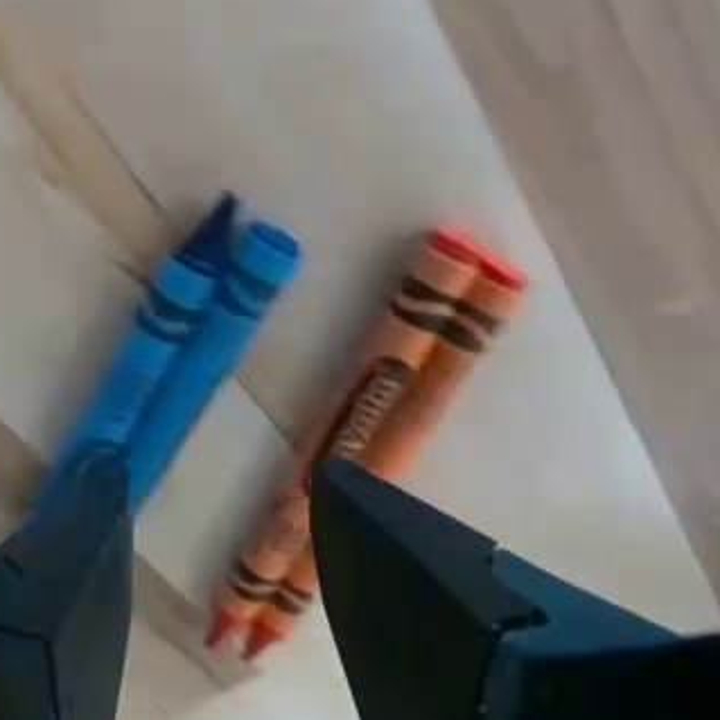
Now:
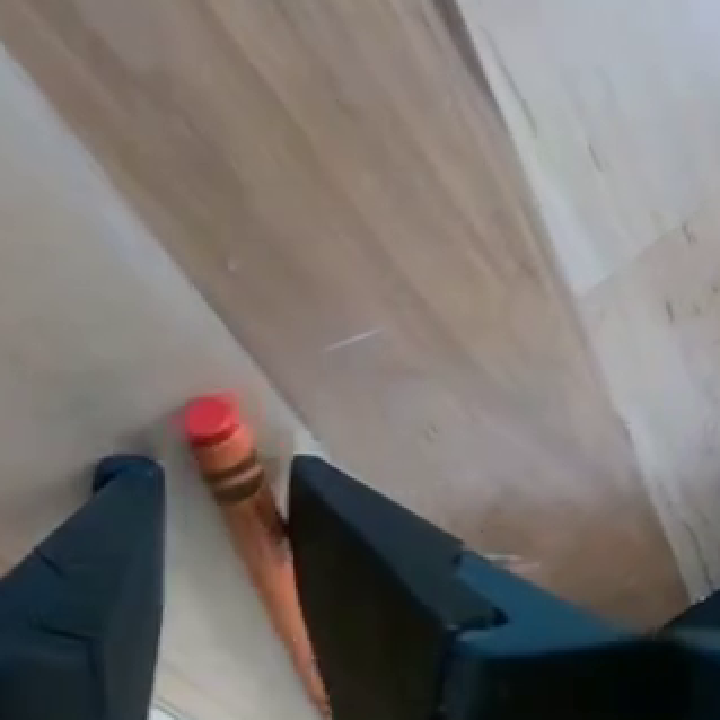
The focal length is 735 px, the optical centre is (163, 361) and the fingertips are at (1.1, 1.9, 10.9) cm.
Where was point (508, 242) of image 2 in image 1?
out of view
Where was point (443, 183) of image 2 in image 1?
out of view
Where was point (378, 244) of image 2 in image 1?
[714, 223]
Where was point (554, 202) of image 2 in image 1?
out of view
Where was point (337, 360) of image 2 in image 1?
[654, 321]
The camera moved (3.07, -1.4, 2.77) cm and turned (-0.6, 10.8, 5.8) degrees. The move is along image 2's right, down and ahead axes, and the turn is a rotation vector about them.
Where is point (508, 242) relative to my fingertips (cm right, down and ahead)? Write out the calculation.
Same point in image 1: out of view, so can't triangulate
Depth ≈ 9.9 cm
Right of the camera = (x - centre x) × depth / focal length = (508 - 163) × 9.9 / 735 = 4.6 cm
Down from the camera = (y - centre y) × depth / focal length = (242 - 361) × 9.9 / 735 = -1.6 cm
From the fingertips = (right, down, depth) - fingertips = (4.6, -1.6, 9.9) - (1.1, 1.9, 10.9) = (3.5, -3.5, -1.0) cm
Between the fingers? no
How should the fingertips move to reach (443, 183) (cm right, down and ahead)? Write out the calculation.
Same point in image 1: out of view, so can't triangulate
Depth ≈ 9.2 cm
Right of the camera = (x - centre x) × depth / focal length = (443 - 163) × 9.2 / 735 = 3.5 cm
Down from the camera = (y - centre y) × depth / focal length = (183 - 361) × 9.2 / 735 = -2.2 cm
From the fingertips = (right, down, depth) - fingertips = (3.5, -2.2, 9.2) - (1.1, 1.9, 10.9) = (2.4, -4.1, -1.7) cm
Between the fingers? no
